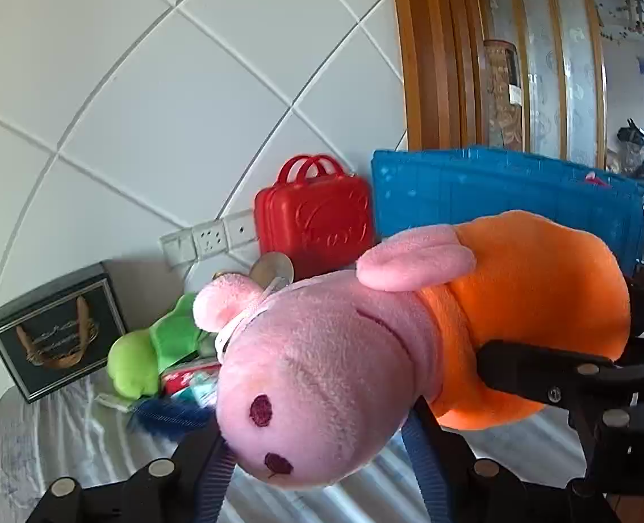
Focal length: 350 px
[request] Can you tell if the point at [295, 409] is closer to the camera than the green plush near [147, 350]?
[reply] yes
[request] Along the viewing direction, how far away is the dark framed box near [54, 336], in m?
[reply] 0.457 meters
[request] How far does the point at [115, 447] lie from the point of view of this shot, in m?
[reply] 0.379 meters
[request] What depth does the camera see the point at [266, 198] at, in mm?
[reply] 749 millimeters
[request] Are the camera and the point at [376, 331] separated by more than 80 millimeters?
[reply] yes
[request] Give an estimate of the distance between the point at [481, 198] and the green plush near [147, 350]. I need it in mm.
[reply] 598 millimeters
